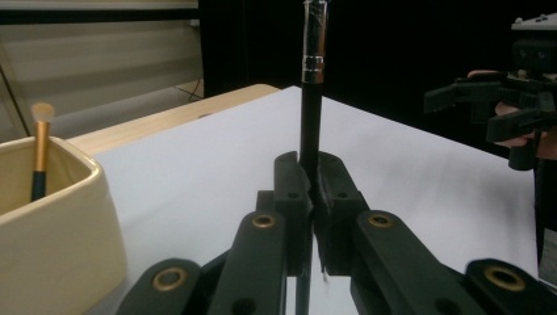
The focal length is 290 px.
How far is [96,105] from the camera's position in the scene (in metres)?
1.414

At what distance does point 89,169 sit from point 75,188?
0.067ft

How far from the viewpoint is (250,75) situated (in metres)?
1.550

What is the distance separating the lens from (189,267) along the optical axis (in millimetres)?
59

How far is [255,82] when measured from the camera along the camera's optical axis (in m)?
1.543

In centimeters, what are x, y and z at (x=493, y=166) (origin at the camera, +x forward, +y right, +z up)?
(47.2, 35.7, -1.5)

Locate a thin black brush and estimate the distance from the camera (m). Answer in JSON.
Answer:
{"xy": [311, 106], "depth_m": 0.089}

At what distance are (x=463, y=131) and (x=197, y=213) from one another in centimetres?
95.0

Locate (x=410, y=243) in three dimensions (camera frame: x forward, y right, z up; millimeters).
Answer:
(63, 29, -19)

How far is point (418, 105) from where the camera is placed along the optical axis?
3.270 feet

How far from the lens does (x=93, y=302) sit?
0.209 m

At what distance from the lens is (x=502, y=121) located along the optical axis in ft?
0.789

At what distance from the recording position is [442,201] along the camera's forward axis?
37.6cm

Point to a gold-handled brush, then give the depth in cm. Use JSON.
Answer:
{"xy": [41, 150], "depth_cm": 20.0}

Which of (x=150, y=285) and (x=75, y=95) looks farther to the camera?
(x=75, y=95)

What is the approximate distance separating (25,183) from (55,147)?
0.116 feet

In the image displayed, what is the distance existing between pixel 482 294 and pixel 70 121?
1755mm

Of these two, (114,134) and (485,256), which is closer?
(485,256)

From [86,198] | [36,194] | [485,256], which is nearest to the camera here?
[86,198]
